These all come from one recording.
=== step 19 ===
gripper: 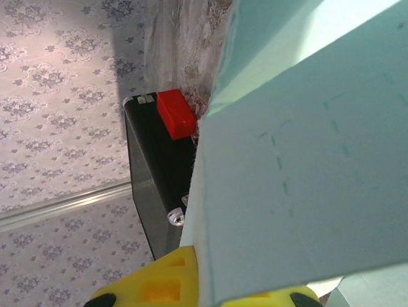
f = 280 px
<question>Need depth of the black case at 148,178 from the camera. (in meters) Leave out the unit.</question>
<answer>0.357</answer>
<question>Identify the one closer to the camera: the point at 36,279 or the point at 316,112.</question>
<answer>point at 316,112</answer>
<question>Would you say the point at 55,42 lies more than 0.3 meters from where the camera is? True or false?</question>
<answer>True.</answer>
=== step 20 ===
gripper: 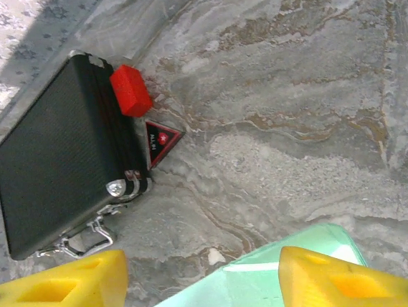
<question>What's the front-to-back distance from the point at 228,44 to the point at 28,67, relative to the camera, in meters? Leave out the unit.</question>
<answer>0.246</answer>
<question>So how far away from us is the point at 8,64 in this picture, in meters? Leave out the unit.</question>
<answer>0.529</answer>
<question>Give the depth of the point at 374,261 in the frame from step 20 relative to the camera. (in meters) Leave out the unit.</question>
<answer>0.223</answer>
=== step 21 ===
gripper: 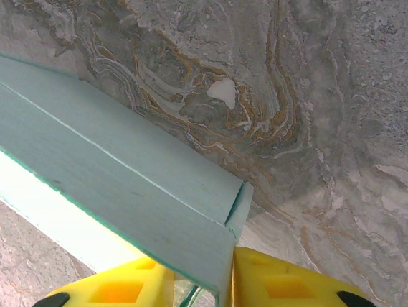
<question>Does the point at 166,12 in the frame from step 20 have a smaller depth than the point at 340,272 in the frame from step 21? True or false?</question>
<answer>False.</answer>
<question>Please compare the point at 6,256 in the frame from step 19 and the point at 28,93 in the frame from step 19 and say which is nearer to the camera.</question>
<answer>point at 28,93 in the frame from step 19</answer>
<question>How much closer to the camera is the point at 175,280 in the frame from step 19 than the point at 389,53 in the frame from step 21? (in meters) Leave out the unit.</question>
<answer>0.105</answer>
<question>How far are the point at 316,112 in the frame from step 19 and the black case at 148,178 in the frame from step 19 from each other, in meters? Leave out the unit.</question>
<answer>0.308</answer>
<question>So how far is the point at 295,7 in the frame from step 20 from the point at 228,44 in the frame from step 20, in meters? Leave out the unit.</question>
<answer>0.075</answer>
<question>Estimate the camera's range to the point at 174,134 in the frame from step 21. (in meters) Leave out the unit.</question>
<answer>0.200</answer>
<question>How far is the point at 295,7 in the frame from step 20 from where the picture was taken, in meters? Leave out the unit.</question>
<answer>0.267</answer>
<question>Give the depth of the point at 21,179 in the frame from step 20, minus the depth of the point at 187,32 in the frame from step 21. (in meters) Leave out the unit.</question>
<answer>0.228</answer>
